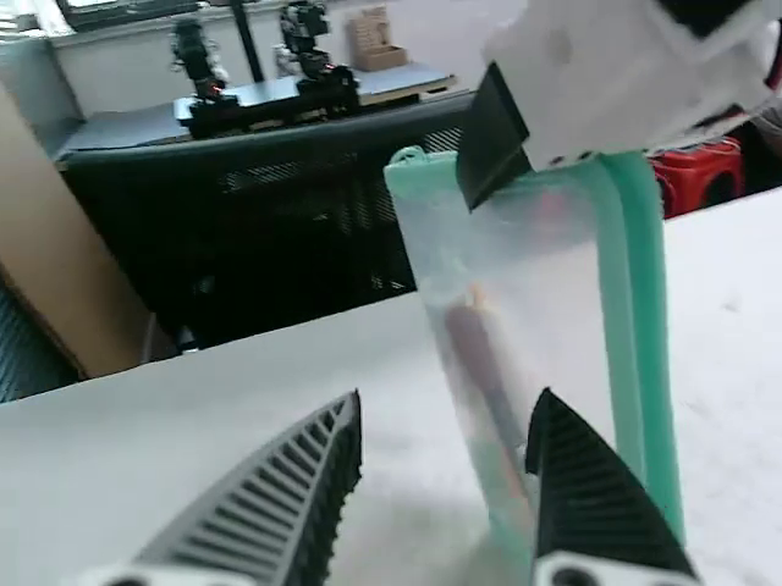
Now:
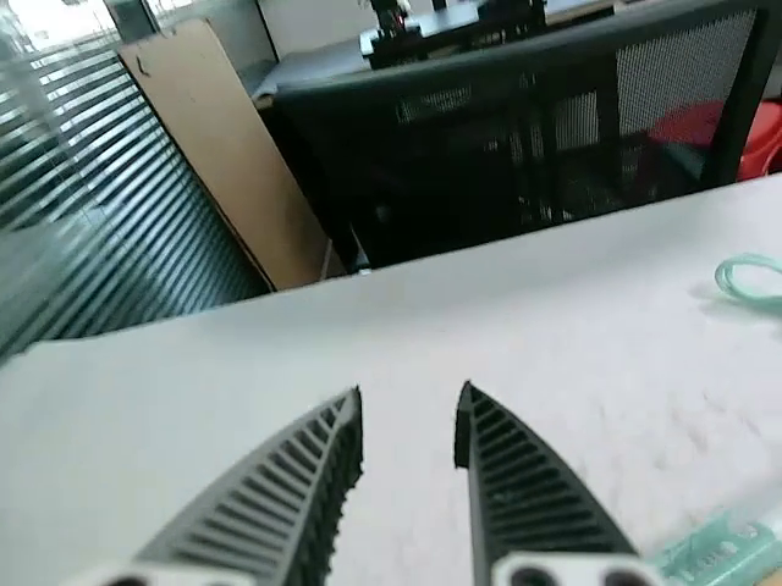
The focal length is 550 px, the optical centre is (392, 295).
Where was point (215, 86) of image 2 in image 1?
[6, 146]
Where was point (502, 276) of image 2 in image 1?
[338, 346]
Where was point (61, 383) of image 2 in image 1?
out of view
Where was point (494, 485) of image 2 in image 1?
on the gripper
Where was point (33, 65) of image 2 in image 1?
out of view
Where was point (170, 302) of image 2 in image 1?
out of view
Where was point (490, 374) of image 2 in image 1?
hidden
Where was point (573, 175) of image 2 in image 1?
[398, 244]
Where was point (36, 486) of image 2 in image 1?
out of view
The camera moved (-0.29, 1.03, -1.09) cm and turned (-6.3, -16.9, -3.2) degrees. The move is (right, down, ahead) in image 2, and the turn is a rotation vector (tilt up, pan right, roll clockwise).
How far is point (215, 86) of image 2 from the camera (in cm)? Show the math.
Same point in image 1: (6, 146)
Lens distortion: small
Without the rotation = (6, 146) rotated by (6.3, 16.9, 3.2) degrees = (212, 90)
Parallax in y = 90 - 86 = 4 px, too small to triangulate
Depth ≈ 110.7 cm
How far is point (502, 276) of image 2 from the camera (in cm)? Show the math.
Same point in image 1: (338, 346)
Lens distortion: small
Without the rotation = (338, 346) rotated by (6.3, 16.9, 3.2) degrees = (501, 287)
Parallax in y = 287 - 276 = 11 px
Pixels from centre = 287 - 295 = -8 px
Depth = (focal length · move down - pixels from centre · move ahead) / parallax = (550 · 1.03 - (-8) · (-1.09)) / 11 = (566.5 - 8.72) / 11 = 557.78 / 11 = 50.7 cm
